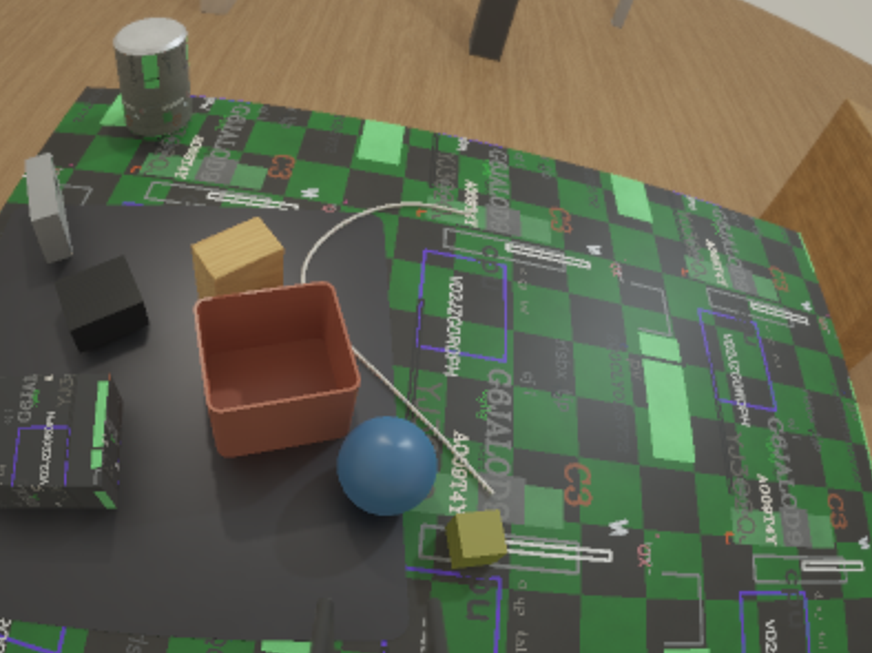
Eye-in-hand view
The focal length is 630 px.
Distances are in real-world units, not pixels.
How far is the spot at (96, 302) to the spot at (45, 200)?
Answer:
11 cm
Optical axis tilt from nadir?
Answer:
37 deg
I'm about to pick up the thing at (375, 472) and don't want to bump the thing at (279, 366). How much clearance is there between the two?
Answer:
1 cm
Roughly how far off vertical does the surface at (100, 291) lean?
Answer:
90 deg
